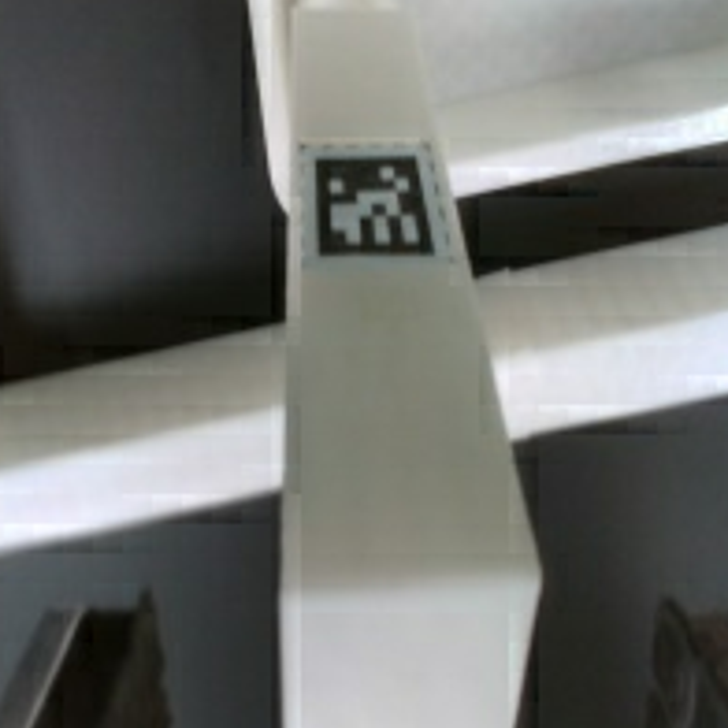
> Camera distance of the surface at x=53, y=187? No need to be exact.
Around 20 centimetres.
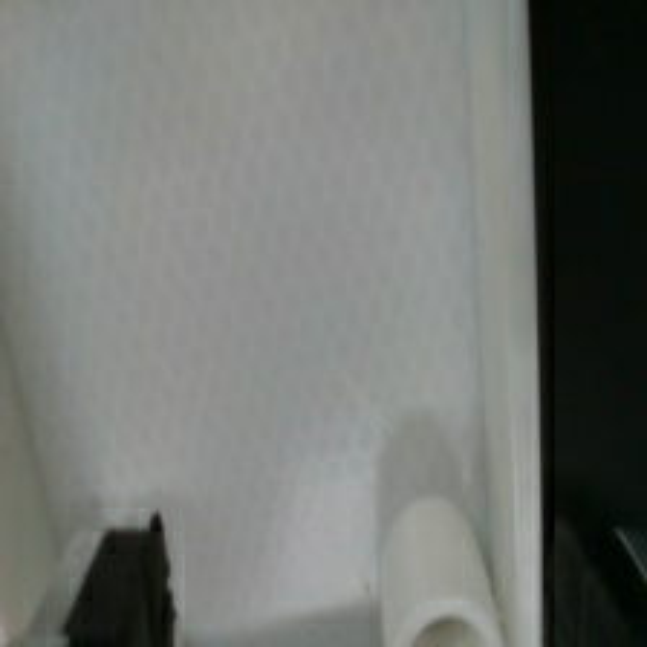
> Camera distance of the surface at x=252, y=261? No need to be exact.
Around 14 centimetres.
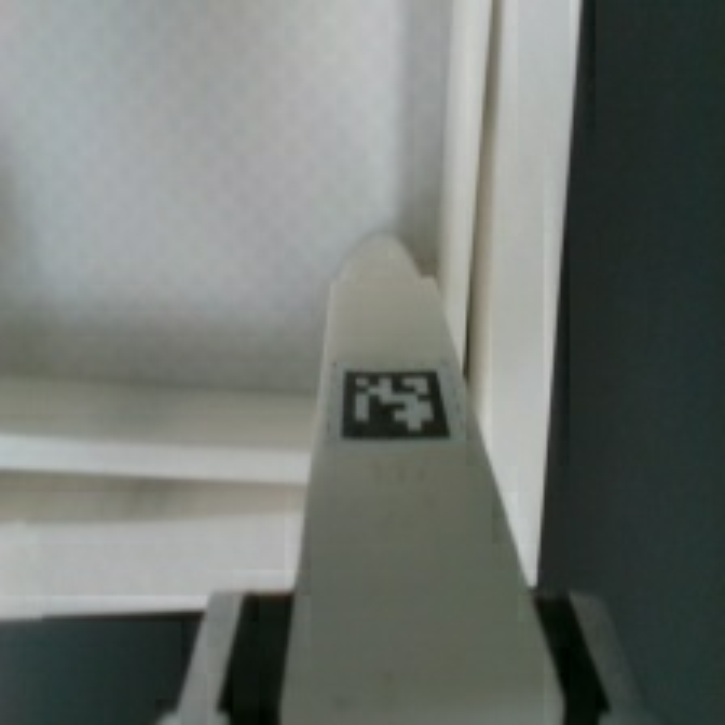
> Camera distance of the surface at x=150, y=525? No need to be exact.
Around 18 centimetres.
